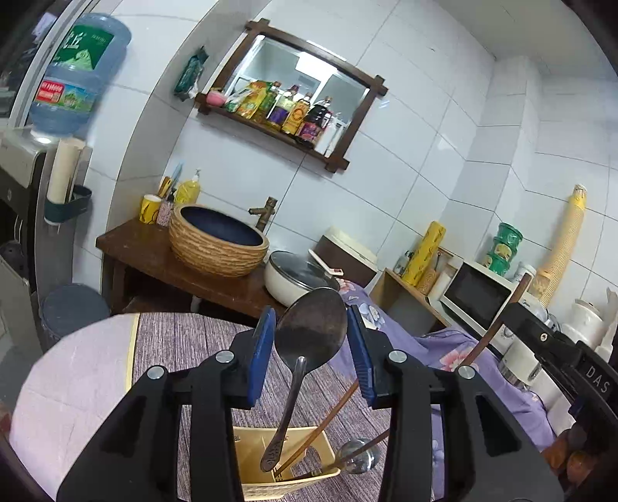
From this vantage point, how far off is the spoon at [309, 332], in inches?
4.5 inches
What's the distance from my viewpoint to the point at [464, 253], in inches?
41.4 inches
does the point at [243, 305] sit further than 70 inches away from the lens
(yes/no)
No
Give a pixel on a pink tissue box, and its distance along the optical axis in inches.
Not in the image
